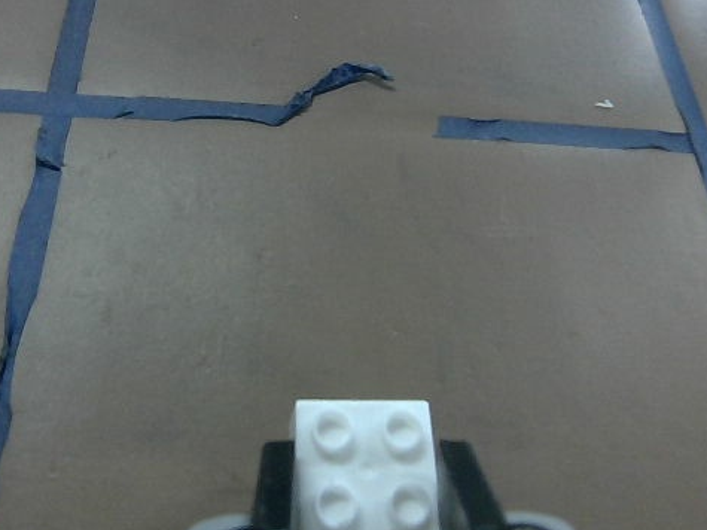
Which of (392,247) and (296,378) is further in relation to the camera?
(392,247)

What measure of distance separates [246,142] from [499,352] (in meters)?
0.110

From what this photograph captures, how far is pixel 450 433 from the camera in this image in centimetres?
20.5

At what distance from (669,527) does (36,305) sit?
193 mm

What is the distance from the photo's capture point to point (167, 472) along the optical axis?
0.186 m

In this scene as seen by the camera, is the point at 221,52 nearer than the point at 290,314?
No

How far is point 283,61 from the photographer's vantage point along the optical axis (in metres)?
0.259

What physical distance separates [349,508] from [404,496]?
12 mm

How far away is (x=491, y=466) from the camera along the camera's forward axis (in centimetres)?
20.2

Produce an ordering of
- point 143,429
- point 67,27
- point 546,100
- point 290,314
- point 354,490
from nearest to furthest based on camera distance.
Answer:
point 354,490 < point 143,429 < point 290,314 < point 67,27 < point 546,100

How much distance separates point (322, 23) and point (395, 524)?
0.195 metres

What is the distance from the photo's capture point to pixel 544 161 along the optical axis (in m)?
0.256

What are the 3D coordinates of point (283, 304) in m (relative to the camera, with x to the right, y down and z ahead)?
(-0.022, 0.012, 0.214)

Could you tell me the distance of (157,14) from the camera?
0.851 feet

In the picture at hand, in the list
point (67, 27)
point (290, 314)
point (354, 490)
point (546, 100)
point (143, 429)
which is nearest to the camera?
point (354, 490)

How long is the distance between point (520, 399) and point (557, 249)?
56 millimetres

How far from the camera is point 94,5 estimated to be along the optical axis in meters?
0.256

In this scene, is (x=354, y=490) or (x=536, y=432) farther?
(x=536, y=432)

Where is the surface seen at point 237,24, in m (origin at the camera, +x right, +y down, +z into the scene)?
(-0.045, -0.093, 0.264)

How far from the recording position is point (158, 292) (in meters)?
0.209

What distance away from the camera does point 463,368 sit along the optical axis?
8.44 inches

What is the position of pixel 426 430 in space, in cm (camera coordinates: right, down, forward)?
(1.6, 3.7, 15.7)

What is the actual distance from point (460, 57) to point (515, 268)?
9.4 cm
